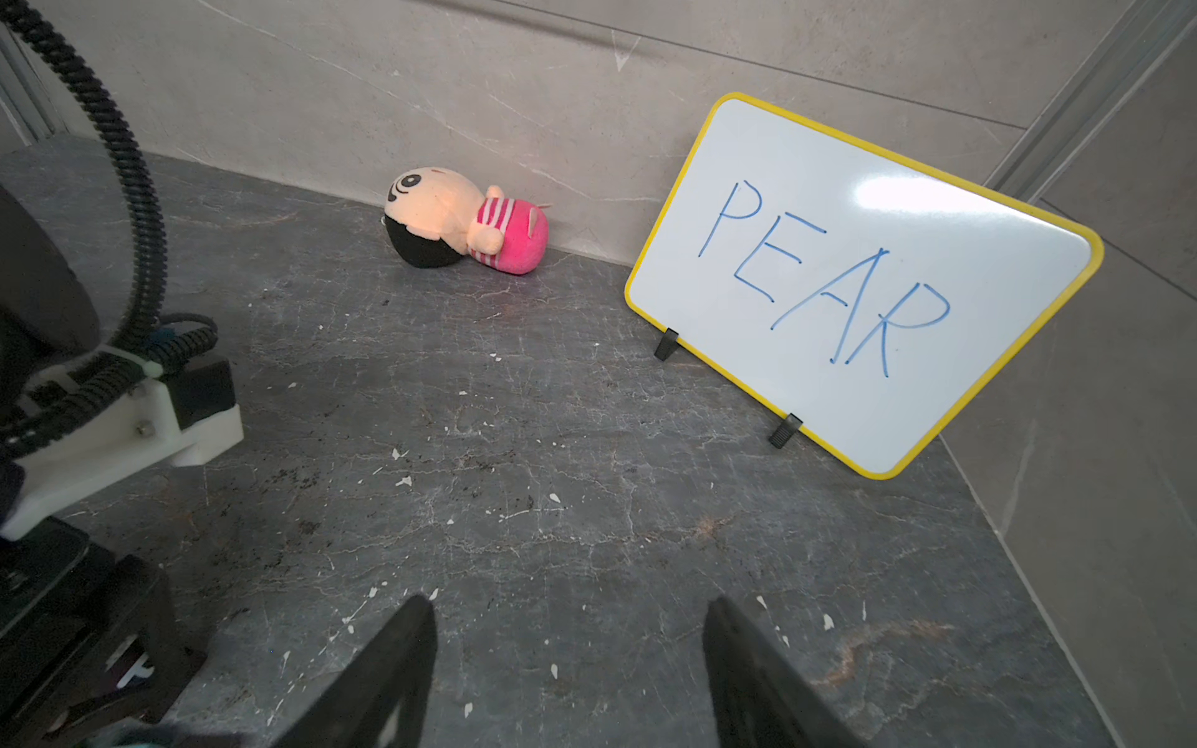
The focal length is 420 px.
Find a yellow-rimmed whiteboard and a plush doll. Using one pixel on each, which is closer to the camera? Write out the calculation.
Yellow-rimmed whiteboard: at (854, 278), depth ≈ 34.9 cm
Plush doll: at (446, 222), depth ≈ 43.3 cm
Compare the depths: 34.9 < 43.3
Closer to the camera: yellow-rimmed whiteboard
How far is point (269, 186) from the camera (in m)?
0.541
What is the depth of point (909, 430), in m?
0.337
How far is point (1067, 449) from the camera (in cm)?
39.0
